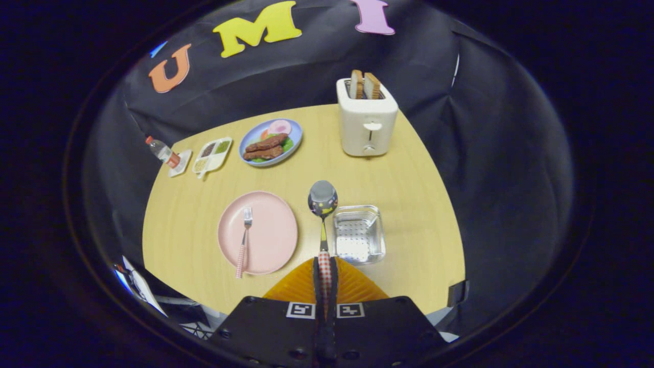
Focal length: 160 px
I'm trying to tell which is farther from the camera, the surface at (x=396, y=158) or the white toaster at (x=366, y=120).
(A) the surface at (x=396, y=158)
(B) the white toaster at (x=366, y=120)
A
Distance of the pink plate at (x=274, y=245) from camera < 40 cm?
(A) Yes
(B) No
A
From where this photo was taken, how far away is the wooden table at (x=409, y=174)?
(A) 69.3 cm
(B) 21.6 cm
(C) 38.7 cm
C
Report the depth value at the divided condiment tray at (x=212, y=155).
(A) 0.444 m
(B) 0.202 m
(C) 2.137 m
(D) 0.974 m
A
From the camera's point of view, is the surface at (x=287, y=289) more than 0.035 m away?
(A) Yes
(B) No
A
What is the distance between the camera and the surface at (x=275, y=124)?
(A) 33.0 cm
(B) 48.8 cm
B
